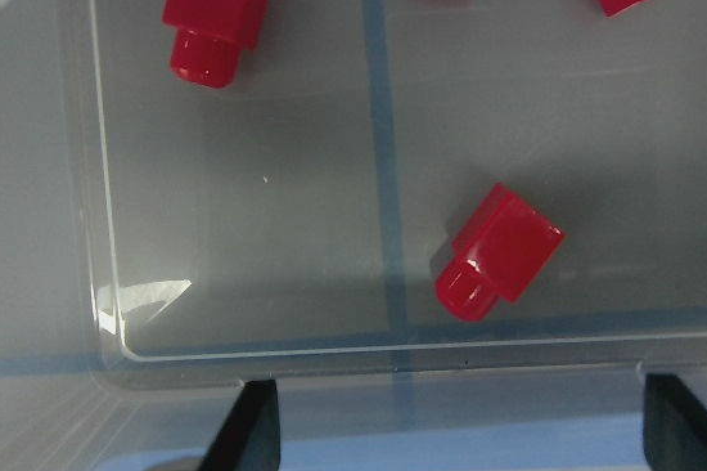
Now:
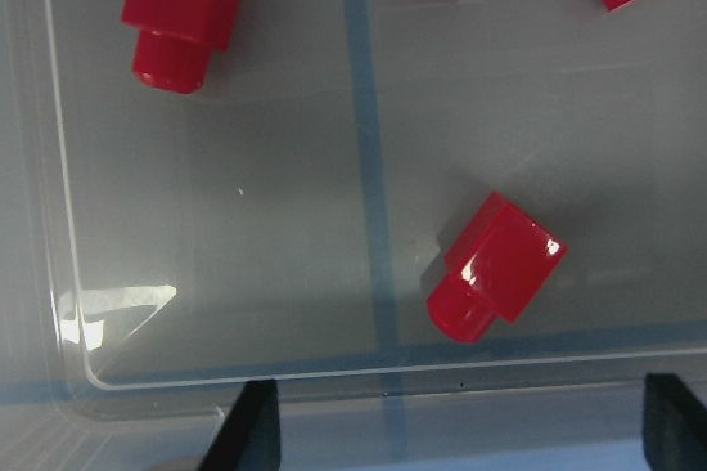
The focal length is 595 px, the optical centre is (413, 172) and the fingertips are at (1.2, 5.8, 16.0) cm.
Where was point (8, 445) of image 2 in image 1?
[47, 411]
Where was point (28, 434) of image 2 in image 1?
[66, 401]
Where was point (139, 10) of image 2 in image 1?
[178, 12]
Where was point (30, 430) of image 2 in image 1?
[67, 397]
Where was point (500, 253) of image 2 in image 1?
[503, 238]
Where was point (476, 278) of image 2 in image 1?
[480, 261]
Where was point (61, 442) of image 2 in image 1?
[94, 409]
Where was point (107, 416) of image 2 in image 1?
[138, 385]
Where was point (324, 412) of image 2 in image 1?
[337, 385]
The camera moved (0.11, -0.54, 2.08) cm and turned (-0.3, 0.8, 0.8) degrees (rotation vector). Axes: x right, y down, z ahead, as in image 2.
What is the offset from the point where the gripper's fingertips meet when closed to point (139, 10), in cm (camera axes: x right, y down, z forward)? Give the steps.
In image 1: (178, 12)
Lens distortion: small
With the camera's turn undone = (178, 12) rotated by (0.3, -0.8, -0.8) degrees = (166, 11)
Shift in x = 166 - 139 = 27 px
Pixels from centre = 166 - 413 = -247 px
Depth = (focal length × move right - pixels from centre × move ahead) / shift = (595 × 0.11 - (-247) × 2.08) / 27 = (65.45 - (-513.76)) / 27 = 579.21 / 27 = 21.5 cm
Right of the camera = (x - centre x) × depth / focal length = (139 - 413) × 21.5 / 595 = -9.9 cm
Down from the camera = (y - centre y) × depth / focal length = (10 - 172) × 21.5 / 595 = -5.9 cm
From the fingertips = (right, down, depth) - fingertips = (-9.9, -5.9, 21.5) - (1.2, 5.8, 16.0) = (-11.1, -11.7, 5.5) cm
Between the fingers? no
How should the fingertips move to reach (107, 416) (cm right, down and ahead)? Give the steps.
In image 1: (138, 385)
Lens distortion: small
With the camera's turn undone = (138, 385) rotated by (0.3, -0.8, -0.8) degrees = (131, 387)
Shift in y = 387 - 416 = -29 px
Pixels from centre = 387 - 172 = 215 px
Depth = (focal length × move down - pixels from centre × move ahead) / shift = (595 × (-0.54) - 215 × 2.08) / (-29) = (-321.3 - 447.2) / (-29) = -768.5 / (-29) = 26.5 cm
Right of the camera = (x - centre x) × depth / focal length = (107 - 413) × 26.5 / 595 = -13.6 cm
Down from the camera = (y - centre y) × depth / focal length = (416 - 172) × 26.5 / 595 = 10.9 cm
From the fingertips = (right, down, depth) - fingertips = (-13.6, 10.9, 26.5) - (1.2, 5.8, 16.0) = (-14.8, 5.1, 10.5) cm
Between the fingers? no
